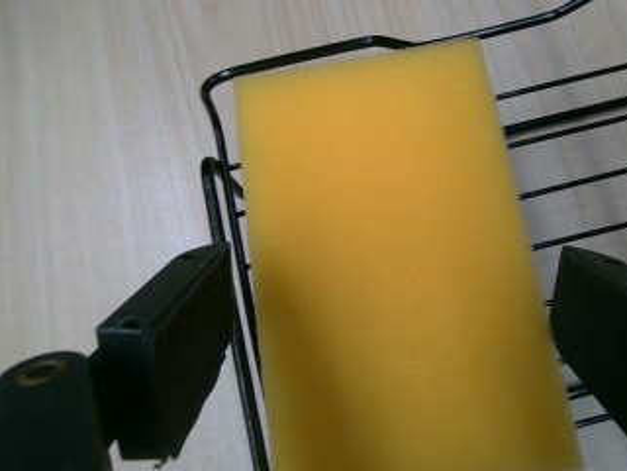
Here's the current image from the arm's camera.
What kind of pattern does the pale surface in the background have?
It has a streaky wood-grain pattern.
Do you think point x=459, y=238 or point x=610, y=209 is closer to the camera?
Point x=459, y=238
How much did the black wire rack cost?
Can't tell from the photo.
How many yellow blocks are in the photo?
There is one yellow block.
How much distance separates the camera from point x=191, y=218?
About 18.7 cm
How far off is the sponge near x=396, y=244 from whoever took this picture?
About 10.2 cm
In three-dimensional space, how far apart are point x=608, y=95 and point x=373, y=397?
About 16.8 cm
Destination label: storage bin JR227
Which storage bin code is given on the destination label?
The storage bin code is JR227.
